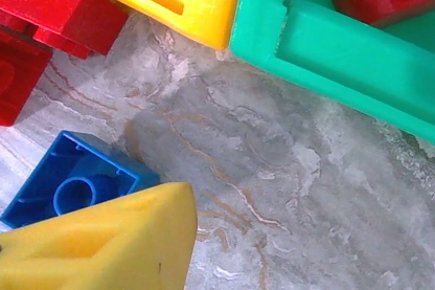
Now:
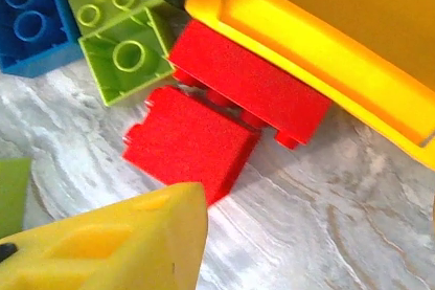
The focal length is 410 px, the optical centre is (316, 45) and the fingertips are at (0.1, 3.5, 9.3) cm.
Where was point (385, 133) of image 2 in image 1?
[148, 11]
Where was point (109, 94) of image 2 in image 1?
out of view
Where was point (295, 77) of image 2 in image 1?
out of view
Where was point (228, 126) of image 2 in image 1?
out of view
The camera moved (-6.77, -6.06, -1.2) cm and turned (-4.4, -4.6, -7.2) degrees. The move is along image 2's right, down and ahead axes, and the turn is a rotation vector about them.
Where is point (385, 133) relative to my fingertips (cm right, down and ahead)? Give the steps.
In image 1: (148, 11)
Lens distortion: small
Without the rotation = (148, 11) rotated by (4.4, 4.6, 7.2) degrees = (191, -38)
Shift in x = 191 − 385 = -194 px
Pixels from centre = 191 − 316 = -125 px
Depth = (focal length × move right − pixels from centre × move ahead) / shift = (410 × (-6.77) − (-125) × (-1.2)) / (-194) = (-2775.7 − 150) / (-194) = -2925.7 / (-194) = 15.1 cm
Right of the camera = (x − centre x) × depth / focal length = (385 − 316) × 15.1 / 410 = 2.5 cm
Down from the camera = (y − centre y) × depth / focal length = (133 − 45) × 15.1 / 410 = 3.2 cm
From the fingertips = (right, down, depth) − fingertips = (2.5, 3.2, 15.1) − (0.1, 3.5, 9.3) = (2.4, -0.3, 5.8) cm
Between the fingers? no
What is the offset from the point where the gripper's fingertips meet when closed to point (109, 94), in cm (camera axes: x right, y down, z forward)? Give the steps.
In image 1: out of view, so can't triangulate
Estimated depth ≈ 16.5 cm
Right of the camera = (x − centre x) × depth / focal length = (109 − 316) × 16.5 / 410 = -8.3 cm
Down from the camera = (y − centre y) × depth / focal length = (94 − 45) × 16.5 / 410 = 2.0 cm
From the fingertips = (right, down, depth) − fingertips = (-8.3, 2.0, 16.5) − (0.1, 3.5, 9.3) = (-8.4, -1.5, 7.2) cm
Between the fingers? no
